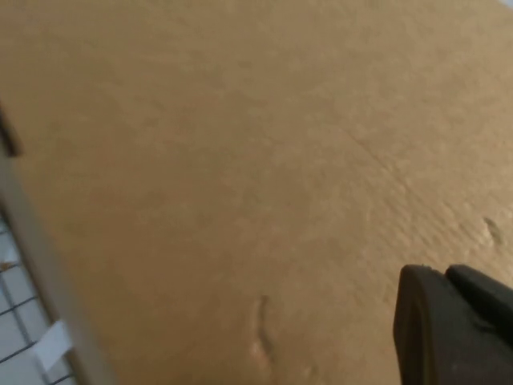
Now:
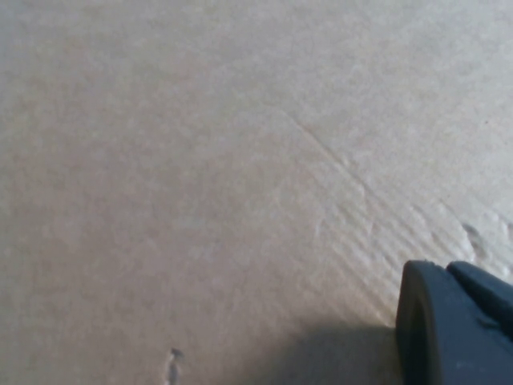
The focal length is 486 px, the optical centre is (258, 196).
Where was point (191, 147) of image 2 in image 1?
[270, 154]
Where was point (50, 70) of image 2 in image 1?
[165, 95]
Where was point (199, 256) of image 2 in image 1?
[279, 231]
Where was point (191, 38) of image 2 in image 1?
[268, 73]
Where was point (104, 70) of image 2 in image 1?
[204, 97]
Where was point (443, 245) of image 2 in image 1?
[468, 232]
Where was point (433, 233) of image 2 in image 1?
[460, 223]
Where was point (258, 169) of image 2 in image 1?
[321, 171]
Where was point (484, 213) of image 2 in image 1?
[501, 211]
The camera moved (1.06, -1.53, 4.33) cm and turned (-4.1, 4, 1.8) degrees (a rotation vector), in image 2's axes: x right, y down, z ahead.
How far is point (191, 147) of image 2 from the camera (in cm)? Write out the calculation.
In image 1: (270, 154)
Lens distortion: small
Without the rotation = (270, 154) rotated by (4.1, -4, -1.8) degrees = (234, 119)
Disparity in x = 234 − 191 = 43 px
Pixels from centre = 234 − 258 = -24 px
Depth = (focal length × move right − pixels from centre × move ahead) / disparity = (486 × 1.06 − (-24) × 4.33) / 43 = (515.16 − (-103.92)) / 43 = 619.08 / 43 = 14.4 cm
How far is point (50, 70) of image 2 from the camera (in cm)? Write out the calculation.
In image 1: (165, 95)
Lens distortion: small
Without the rotation = (165, 95) rotated by (4.1, -4, -1.8) degrees = (123, 60)
Disparity in x = 123 − 50 = 73 px
Pixels from centre = 123 − 258 = -135 px
Depth = (focal length × move right − pixels from centre × move ahead) / disparity = (486 × 1.06 − (-135) × 4.33) / 73 = (515.16 − (-584.55)) / 73 = 1099.71 / 73 = 15.1 cm
